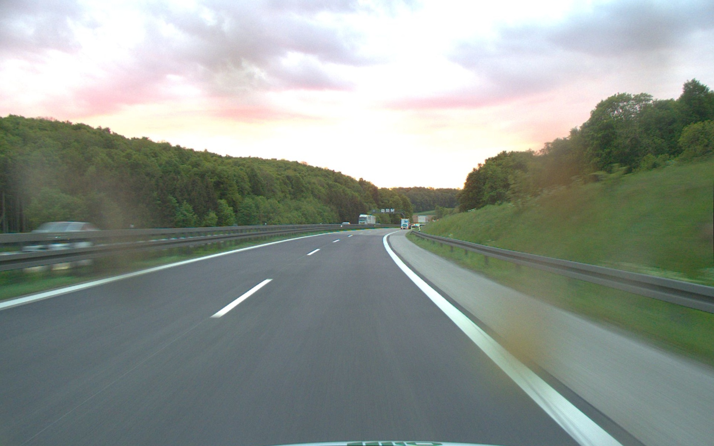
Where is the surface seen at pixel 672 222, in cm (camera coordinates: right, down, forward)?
(835, 7, 1621)

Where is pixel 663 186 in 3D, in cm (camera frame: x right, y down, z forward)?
(1041, -108, 2074)

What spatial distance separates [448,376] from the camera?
6.09 meters

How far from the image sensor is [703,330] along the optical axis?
7.45 meters

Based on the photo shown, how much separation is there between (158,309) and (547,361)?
21.7ft

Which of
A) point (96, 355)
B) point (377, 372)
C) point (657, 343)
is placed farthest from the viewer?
point (657, 343)

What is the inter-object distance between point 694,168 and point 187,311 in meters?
20.0

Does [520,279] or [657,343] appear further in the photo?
[520,279]

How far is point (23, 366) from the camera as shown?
6251mm

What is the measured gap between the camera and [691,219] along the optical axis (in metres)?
15.1

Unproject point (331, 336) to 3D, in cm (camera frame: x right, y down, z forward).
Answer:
(-42, 149, 806)

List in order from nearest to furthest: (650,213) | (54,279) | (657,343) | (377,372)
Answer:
(377,372)
(657,343)
(54,279)
(650,213)

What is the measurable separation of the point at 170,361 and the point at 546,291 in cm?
854

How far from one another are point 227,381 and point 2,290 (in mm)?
8893

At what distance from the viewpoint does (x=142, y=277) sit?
1570 cm

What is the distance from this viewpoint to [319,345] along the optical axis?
296 inches

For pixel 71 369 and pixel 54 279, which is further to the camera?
pixel 54 279

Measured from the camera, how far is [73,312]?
32.4ft

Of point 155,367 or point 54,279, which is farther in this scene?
point 54,279

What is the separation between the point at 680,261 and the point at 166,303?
10770 millimetres

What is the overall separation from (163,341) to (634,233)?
14313 millimetres

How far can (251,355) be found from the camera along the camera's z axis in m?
6.84

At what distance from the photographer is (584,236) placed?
69.2ft
